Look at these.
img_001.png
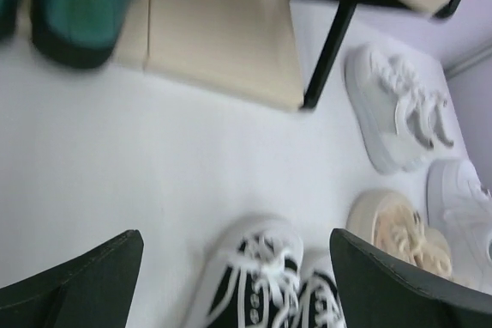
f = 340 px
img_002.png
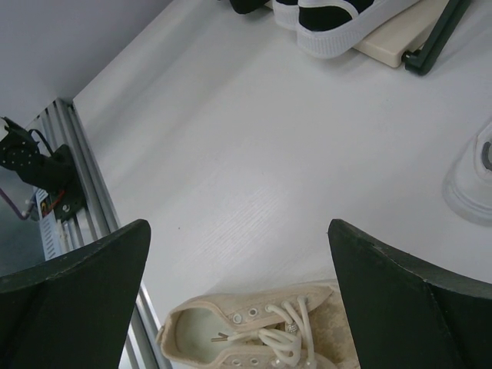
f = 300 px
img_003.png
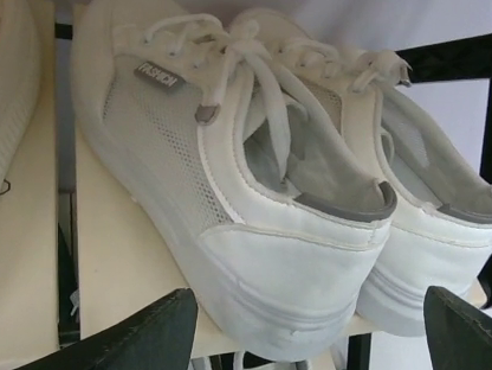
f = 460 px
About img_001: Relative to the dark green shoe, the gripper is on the right.
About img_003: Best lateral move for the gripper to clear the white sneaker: right.
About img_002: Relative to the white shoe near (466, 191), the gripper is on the left.
